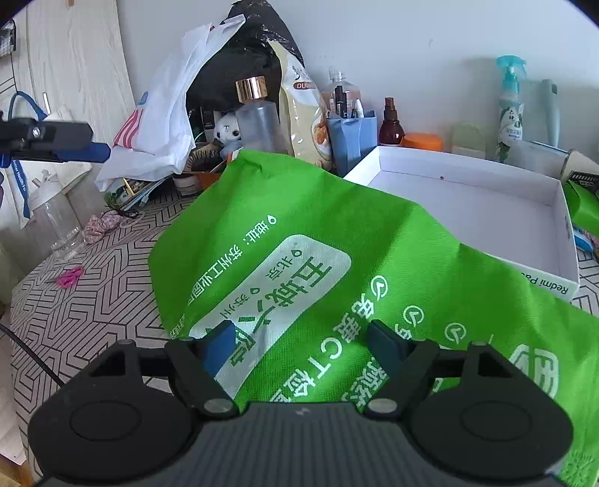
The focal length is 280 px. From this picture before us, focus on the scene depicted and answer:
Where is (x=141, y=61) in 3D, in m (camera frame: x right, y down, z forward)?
(-0.561, -0.689, 0.674)

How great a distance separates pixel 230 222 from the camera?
21.0cm

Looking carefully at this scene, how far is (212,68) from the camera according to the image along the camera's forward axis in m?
0.36

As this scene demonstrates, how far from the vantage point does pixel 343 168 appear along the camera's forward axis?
1.276ft

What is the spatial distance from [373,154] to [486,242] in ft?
0.66

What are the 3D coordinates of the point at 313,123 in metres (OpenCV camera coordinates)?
(0.016, -0.183, 0.349)

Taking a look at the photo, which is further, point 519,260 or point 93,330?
point 93,330

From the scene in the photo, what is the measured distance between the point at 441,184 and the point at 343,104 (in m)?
0.19

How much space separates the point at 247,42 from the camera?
384 mm

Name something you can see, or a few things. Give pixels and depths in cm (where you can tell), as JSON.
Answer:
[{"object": "white shallow box", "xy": [487, 210], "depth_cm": 27.6}, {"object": "bright green non-woven shopping bag", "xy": [337, 232]}]

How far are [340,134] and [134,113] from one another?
0.45 metres

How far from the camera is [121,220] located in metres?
0.47

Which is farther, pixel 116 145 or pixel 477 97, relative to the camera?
pixel 116 145

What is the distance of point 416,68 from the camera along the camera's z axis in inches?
13.65

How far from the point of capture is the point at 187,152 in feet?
1.26

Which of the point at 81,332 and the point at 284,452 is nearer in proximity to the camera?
the point at 284,452

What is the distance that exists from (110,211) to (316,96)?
439mm

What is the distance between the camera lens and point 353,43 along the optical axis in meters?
0.37
